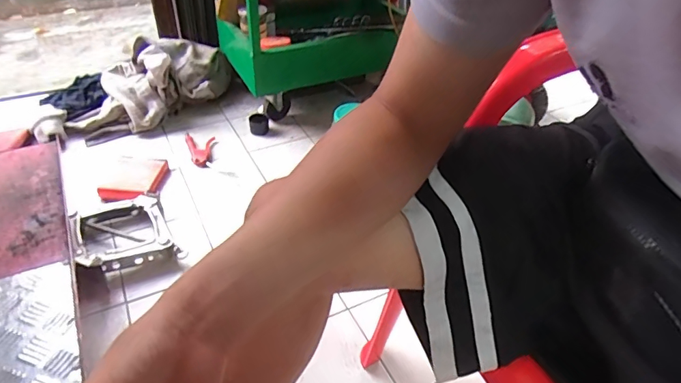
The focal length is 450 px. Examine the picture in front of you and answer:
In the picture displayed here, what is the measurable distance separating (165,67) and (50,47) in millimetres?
703

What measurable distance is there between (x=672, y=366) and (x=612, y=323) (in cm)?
4.8

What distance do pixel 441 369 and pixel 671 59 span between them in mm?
324

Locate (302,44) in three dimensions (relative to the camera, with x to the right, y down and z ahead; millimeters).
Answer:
(-111, -427, 1292)

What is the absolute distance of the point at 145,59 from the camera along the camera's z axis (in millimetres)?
1297

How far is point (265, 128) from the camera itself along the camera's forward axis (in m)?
1.35

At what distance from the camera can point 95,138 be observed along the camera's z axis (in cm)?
120.6

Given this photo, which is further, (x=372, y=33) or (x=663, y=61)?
(x=372, y=33)

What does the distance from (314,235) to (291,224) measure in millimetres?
21

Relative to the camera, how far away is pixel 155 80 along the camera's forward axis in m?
1.26

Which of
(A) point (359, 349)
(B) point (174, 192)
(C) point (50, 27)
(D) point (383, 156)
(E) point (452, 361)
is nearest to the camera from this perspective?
(D) point (383, 156)

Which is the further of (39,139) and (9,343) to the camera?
(39,139)

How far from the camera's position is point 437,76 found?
0.33 metres

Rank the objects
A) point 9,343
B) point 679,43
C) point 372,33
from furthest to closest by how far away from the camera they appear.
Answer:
1. point 372,33
2. point 9,343
3. point 679,43

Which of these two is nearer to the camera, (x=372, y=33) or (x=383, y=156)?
(x=383, y=156)

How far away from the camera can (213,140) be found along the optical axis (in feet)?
4.18

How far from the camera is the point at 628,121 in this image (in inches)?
9.66

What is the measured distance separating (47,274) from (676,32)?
80.9 cm

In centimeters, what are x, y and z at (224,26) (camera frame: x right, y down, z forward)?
(-34.6, -49.3, 131.2)

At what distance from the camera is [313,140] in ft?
4.39

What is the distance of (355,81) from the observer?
1.49 metres

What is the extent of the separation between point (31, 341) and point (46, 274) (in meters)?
0.12

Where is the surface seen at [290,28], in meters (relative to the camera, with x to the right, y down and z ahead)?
(-0.162, -0.525, 1.425)
